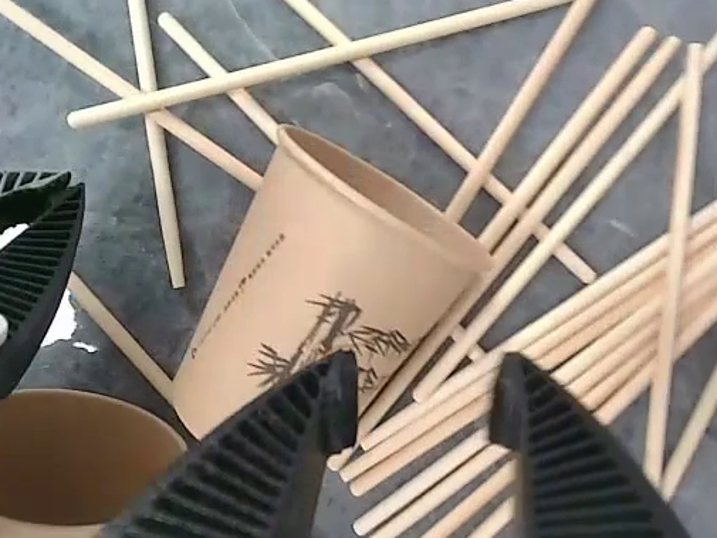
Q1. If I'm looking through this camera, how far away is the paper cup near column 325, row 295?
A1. Approx. 6.5 in

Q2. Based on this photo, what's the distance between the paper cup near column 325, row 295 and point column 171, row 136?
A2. Approx. 4.3 in

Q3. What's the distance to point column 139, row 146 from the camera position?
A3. Approx. 9.5 in

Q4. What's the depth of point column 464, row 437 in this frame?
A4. Approx. 9.2 in

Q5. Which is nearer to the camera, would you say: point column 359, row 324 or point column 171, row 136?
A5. Point column 359, row 324

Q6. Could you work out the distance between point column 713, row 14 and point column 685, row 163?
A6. Approx. 2.2 in

